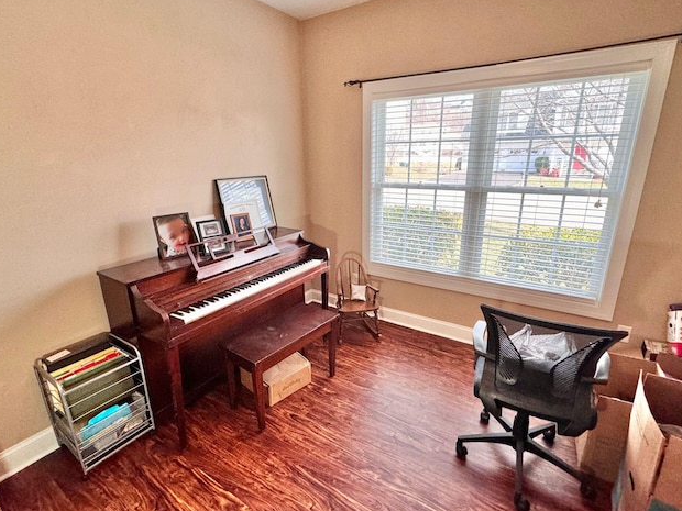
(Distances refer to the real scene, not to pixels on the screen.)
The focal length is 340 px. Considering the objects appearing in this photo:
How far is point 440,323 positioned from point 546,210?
1211 mm

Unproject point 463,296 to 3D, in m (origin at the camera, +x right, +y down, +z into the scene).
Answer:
(1.00, 0.33, 2.78)

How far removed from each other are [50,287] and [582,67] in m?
3.21

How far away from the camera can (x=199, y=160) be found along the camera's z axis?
2315 millimetres

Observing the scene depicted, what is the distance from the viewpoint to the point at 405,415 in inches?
81.4

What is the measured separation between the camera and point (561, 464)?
5.24ft

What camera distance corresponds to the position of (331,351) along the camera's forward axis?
236 centimetres

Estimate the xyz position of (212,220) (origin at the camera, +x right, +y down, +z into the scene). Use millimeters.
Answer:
(-877, -241, 2300)

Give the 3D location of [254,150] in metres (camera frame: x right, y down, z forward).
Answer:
(-0.70, -0.85, 2.72)

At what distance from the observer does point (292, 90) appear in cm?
298

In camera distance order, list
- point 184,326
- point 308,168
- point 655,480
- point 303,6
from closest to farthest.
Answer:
1. point 655,480
2. point 184,326
3. point 303,6
4. point 308,168

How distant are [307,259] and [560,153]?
186 centimetres

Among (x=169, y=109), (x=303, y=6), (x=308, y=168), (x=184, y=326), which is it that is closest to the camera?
(x=184, y=326)

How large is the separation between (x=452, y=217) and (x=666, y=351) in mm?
1525

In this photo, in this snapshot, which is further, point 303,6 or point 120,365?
point 303,6

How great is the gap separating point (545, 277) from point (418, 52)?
1.89m

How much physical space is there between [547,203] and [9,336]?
316cm

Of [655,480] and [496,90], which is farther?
[496,90]

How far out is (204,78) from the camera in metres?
2.25

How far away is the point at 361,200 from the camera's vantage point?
3050 mm

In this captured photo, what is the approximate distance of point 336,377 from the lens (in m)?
2.43

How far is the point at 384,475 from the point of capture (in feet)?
5.51
